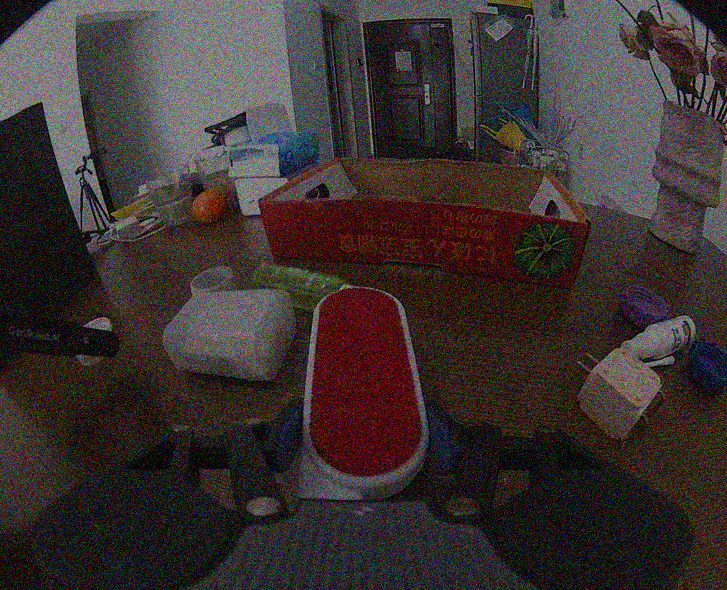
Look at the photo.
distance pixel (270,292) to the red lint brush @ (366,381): 12.7 cm
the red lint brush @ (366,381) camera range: 13.5 cm
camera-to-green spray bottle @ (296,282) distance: 26.6 cm
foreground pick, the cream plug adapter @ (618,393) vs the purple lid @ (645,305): The cream plug adapter
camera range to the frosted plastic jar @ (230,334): 20.8 cm
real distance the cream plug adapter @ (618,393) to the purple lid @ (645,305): 15.0 cm
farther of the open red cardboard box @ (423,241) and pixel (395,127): Pixel (395,127)
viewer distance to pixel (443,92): 356.0 cm
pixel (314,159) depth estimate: 53.6 cm
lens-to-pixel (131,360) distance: 24.8 cm
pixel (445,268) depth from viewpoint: 31.3 cm
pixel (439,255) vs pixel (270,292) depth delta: 7.3 cm
